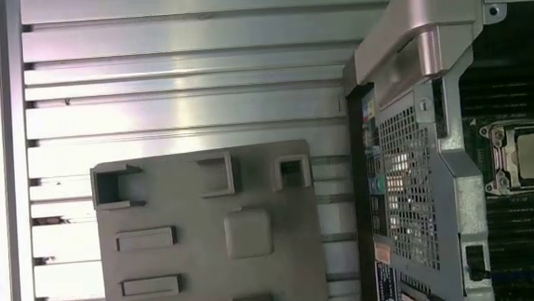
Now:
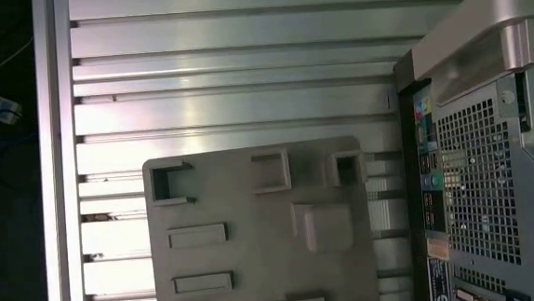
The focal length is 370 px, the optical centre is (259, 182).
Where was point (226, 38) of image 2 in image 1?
[177, 43]
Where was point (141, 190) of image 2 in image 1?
[91, 194]
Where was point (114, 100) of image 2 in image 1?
[67, 104]
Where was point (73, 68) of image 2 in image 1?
[24, 72]
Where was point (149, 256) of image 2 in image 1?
[99, 259]
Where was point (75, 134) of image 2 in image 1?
[27, 138]
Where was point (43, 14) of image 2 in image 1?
out of view
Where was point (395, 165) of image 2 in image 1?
[346, 168]
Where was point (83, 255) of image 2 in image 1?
[34, 258]
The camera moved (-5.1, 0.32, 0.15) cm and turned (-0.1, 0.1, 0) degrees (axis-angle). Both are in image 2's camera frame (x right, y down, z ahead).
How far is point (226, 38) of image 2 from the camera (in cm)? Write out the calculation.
Same point in image 1: (177, 43)
Lens distortion: small
Without the rotation = (177, 43) rotated by (0.1, -0.1, 0) degrees = (176, 42)
Disparity in x = 176 − 226 = -50 px
Pixels from centre = 176 − 259 = -83 px
Depth = (focal length × move right − pixels from centre × move ahead) ÷ disparity = (370 × (-5.1) − (-83) × 0.15) ÷ (-50) = (-1887 − (-12.45)) ÷ (-50) = -1874.55 ÷ (-50) = 37.5 cm
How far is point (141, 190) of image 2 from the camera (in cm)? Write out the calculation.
Same point in image 1: (91, 194)
Lens distortion: small
Without the rotation = (91, 194) rotated by (0.1, -0.1, 0) degrees = (90, 193)
Disparity in x = 90 − 141 = -51 px
Pixels from centre = 90 − 259 = -169 px
Depth = (focal length × move right − pixels from centre × move ahead) ÷ disparity = (370 × (-5.1) − (-169) × 0.15) ÷ (-51) = (-1887 − (-25.35)) ÷ (-51) = -1861.65 ÷ (-51) = 36.5 cm
